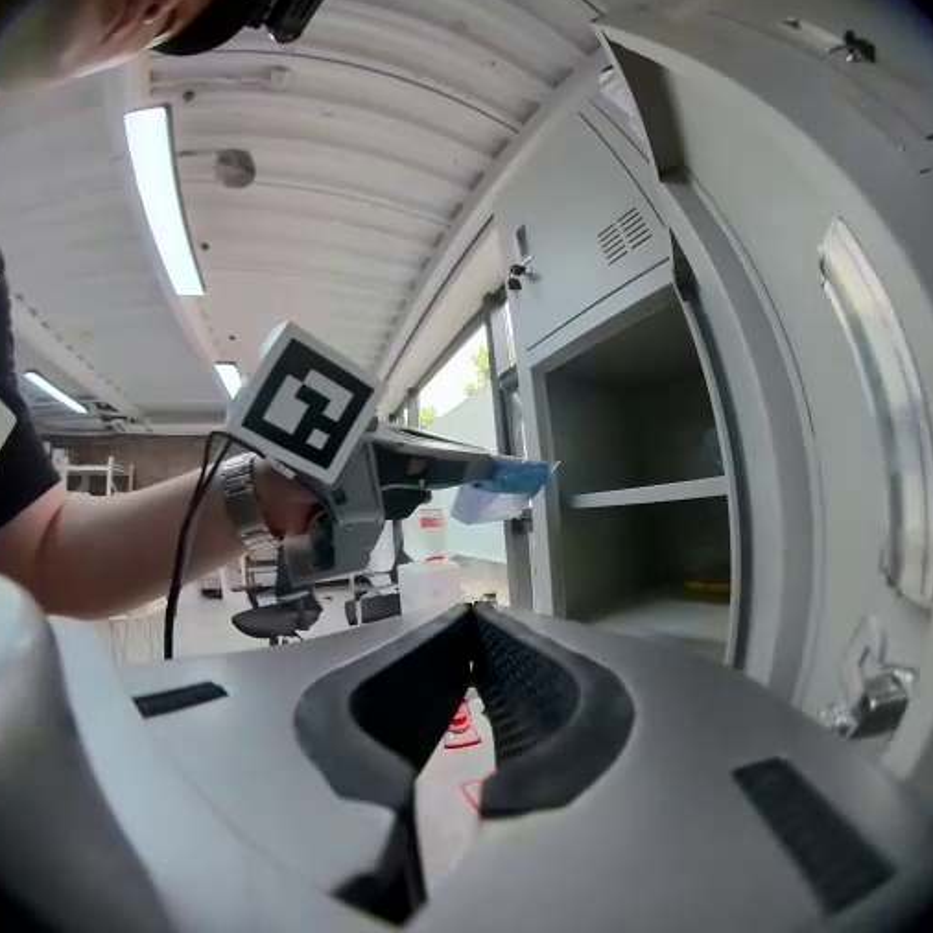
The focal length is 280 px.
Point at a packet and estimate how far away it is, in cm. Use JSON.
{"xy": [506, 482], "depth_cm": 25.8}
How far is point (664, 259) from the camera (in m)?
0.233
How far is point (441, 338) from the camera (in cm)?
229.0
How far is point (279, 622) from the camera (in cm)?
145.7
